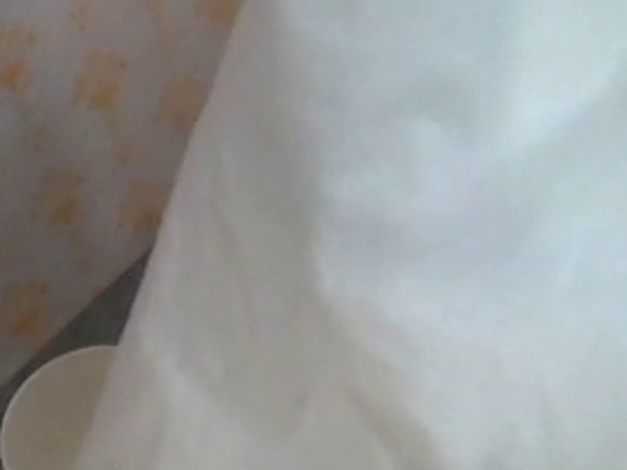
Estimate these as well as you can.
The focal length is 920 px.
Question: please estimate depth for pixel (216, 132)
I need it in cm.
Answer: 13.5 centimeters.

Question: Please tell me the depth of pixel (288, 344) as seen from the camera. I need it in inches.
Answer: About 5.2 inches from the camera.

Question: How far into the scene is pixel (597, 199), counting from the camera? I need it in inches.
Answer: Pixel (597, 199) sits about 5.1 inches away.

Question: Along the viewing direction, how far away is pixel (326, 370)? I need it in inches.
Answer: 5.1 inches.

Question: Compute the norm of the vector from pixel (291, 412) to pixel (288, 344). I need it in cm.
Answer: I'd say 1.0 centimeters.

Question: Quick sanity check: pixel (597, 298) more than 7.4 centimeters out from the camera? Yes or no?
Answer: Yes

